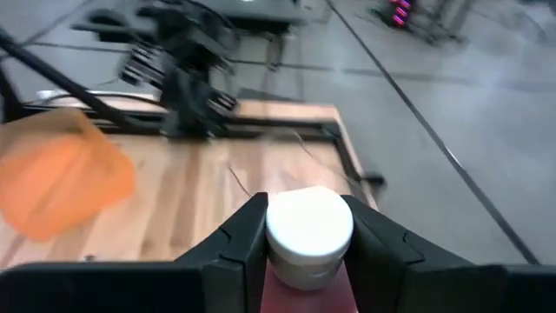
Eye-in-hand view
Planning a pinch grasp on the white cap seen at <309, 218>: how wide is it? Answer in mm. roughly 26 millimetres
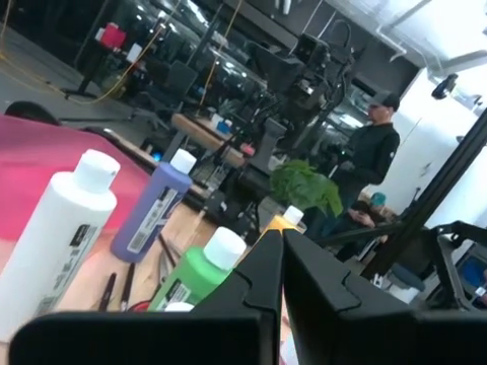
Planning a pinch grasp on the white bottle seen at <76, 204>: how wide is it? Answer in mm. roughly 48 millimetres
